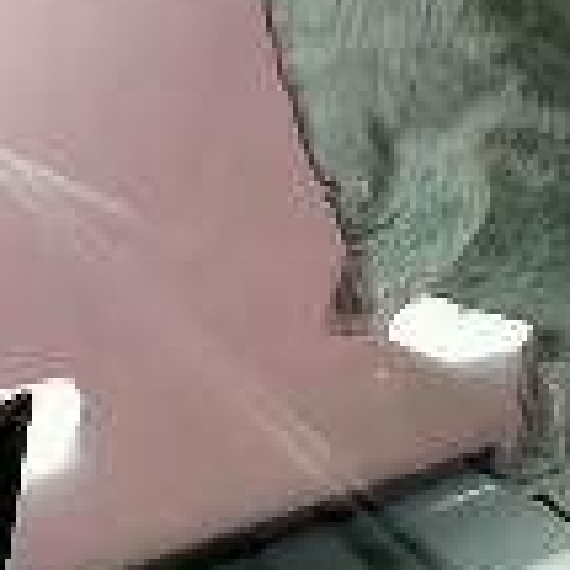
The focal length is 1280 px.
estimated depth of the spot at (306,189): 27.5 cm
camera distance the spot at (119,439) minus the spot at (82,231): 3.7 cm
farther object (the spot at (428,316) | the spot at (237,34)): The spot at (428,316)
camera-to-spot at (183,178) distance: 25.4 cm
depth of the spot at (311,311): 29.9 cm
